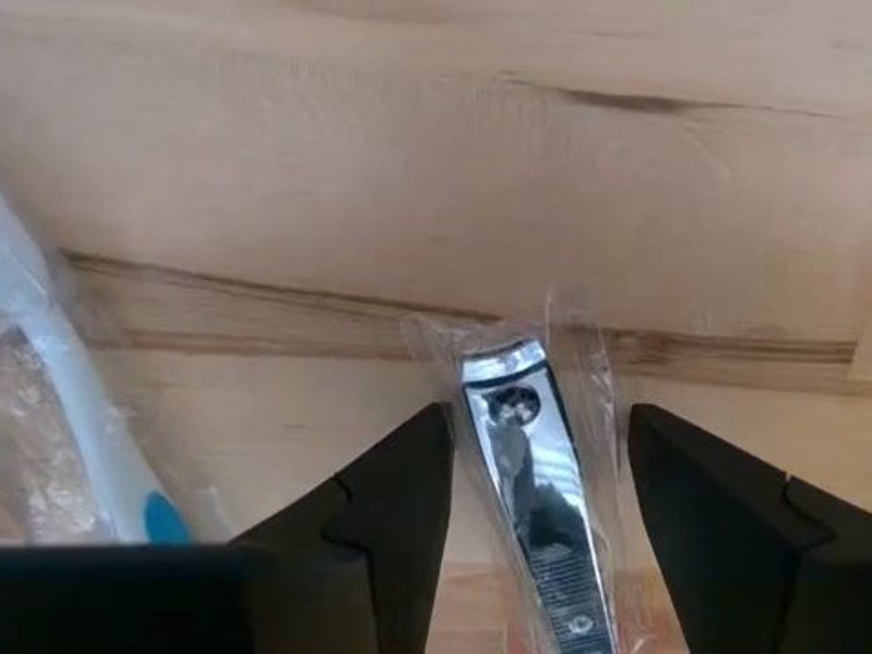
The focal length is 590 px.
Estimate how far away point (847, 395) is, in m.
0.11
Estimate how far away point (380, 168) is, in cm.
9.2
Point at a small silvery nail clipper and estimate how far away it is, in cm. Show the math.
Location: (525, 438)
Edge pixels: (506, 515), (584, 491)
Apparent size = sqrt((584 - 506)^2 + (515 - 491)^2) = 82 px
Actual size: about 1.5 cm
Distance from the camera = focal length * actual size / apparent size = 590 * 1.5 / 82 = 10.8 cm
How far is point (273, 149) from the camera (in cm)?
9.0
